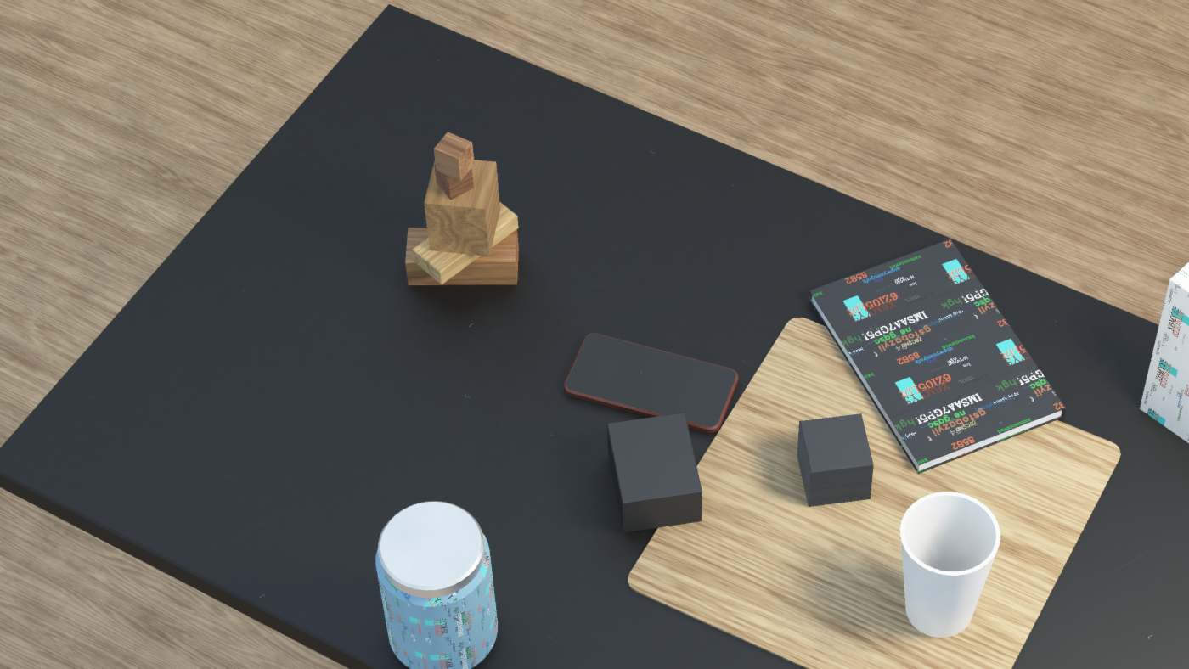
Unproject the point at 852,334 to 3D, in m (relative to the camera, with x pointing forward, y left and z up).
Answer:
(2.269, -0.224, 0.000)

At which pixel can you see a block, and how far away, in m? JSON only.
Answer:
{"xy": [453, 156], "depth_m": 2.205}

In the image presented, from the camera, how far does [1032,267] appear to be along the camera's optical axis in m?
3.169

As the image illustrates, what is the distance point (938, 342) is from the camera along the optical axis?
2.261 metres

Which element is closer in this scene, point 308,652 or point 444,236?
point 444,236

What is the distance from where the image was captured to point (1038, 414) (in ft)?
7.254

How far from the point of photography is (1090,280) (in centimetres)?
315.4

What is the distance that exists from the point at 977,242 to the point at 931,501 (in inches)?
46.84

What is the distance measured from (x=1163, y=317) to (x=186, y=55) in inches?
65.92

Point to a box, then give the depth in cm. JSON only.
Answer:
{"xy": [654, 472], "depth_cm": 214.8}

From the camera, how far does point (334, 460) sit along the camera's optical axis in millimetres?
2222

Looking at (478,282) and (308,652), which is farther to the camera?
(308,652)

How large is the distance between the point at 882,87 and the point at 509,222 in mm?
1153

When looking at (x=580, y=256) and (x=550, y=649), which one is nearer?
(x=550, y=649)

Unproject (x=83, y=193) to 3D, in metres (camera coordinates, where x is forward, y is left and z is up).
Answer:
(3.284, 0.641, 0.176)

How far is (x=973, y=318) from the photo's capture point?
7.465ft

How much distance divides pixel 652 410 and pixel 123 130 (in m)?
1.331

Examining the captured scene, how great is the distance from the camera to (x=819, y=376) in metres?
2.259

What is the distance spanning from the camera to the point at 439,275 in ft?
7.497
